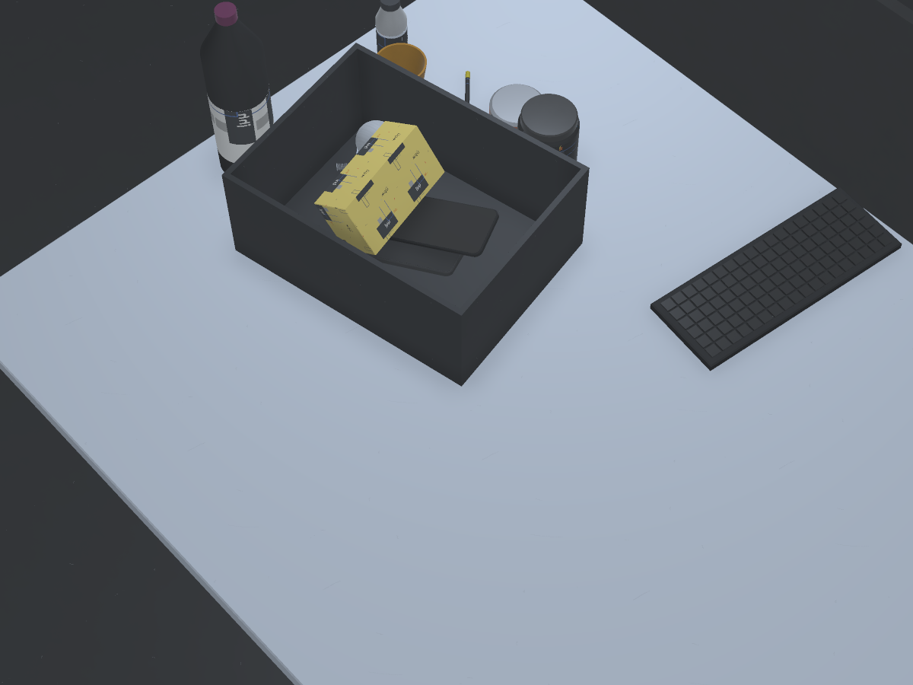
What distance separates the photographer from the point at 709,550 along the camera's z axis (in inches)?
86.95

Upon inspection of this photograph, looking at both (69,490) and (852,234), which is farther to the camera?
(69,490)

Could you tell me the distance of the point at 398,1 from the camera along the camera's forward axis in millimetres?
2562

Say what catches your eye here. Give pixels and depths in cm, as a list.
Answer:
- phone [448,227]: 233.1 cm
- box [380,186]: 228.4 cm

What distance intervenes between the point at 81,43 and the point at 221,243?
1.540 metres

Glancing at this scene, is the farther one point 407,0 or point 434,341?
point 407,0

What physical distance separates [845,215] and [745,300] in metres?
0.220

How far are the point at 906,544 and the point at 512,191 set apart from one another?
2.431ft

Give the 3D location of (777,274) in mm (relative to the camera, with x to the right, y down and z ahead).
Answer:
(454, -96, 2430)

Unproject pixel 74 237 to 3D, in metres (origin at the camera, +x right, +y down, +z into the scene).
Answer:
(-0.552, -0.151, 2.492)

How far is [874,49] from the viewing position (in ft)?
7.852

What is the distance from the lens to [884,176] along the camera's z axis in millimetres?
2542

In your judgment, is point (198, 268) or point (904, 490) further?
point (198, 268)

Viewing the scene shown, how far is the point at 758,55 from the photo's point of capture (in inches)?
102.33

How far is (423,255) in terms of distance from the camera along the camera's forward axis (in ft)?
7.661

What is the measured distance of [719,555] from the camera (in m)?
2.205

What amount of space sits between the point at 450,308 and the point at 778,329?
0.493 m

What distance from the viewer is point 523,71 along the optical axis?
105.07 inches
